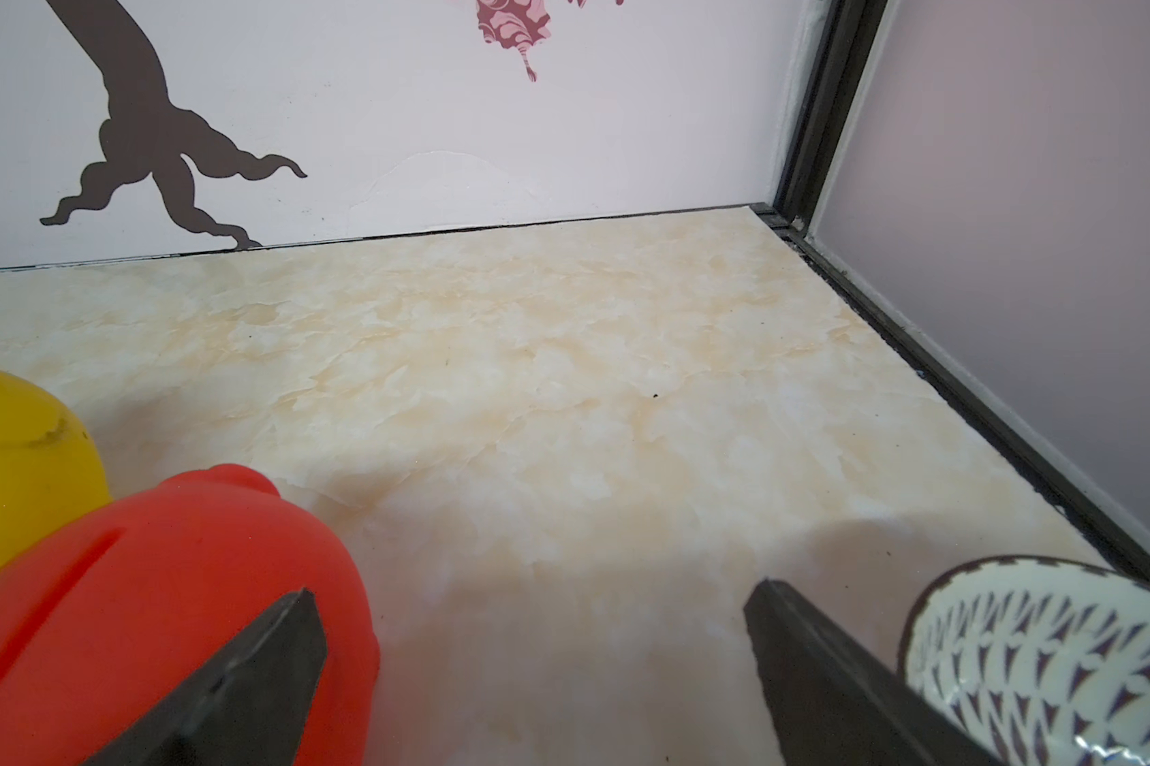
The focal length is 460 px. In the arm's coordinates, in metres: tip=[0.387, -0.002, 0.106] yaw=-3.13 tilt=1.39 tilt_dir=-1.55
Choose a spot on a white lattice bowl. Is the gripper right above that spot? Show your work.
White lattice bowl: pixel (1059, 669)
Where the gripper would land: (552, 765)
Gap right in the image ≈ 0.138 m
Gap up in the image ≈ 0.005 m
Image right, in the arm's axes = (cos(yaw), sin(yaw)) = (cos(-3.13), sin(-3.13)) = (-1.000, -0.012)
Image up, in the arm's axes = (-sin(yaw), cos(yaw)) = (0.012, -1.000)
Move = gap right × image right + gap up × image up = 0.138 × (-1.000, -0.012) + 0.005 × (0.012, -1.000) = (-0.138, -0.007) m
Goal = tip + move = (0.387, -0.002) + (-0.138, -0.007) = (0.249, -0.009) m
Length of the move = √((-0.138)² + (-0.007)²) = 0.138 m
Lined up (within 0.02 m)? 0.138 ≥ 0.02, so no
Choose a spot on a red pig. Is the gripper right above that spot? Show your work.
Red pig: pixel (146, 619)
Where the gripper would land: (552, 765)
Gap right in the image ≈ -0.081 m
Gap up in the image ≈ -0.001 m
Image right, in the arm's axes = (cos(yaw), sin(yaw)) = (cos(-3.13), sin(-3.13)) = (-1.000, -0.012)
Image up, in the arm's axes = (-sin(yaw), cos(yaw)) = (0.012, -1.000)
Move = gap right × image right + gap up × image up = -0.081 × (-1.000, -0.012) + (-0.001) × (0.012, -1.000) = (0.081, 0.002) m
Goal = tip + move = (0.387, -0.002) + (0.081, 0.002) = (0.468, 0.000) m
Length of the move = √(0.081² + 0.002²) = 0.081 m
Lined up (within 0.02 m)? 0.081 ≥ 0.02, so no
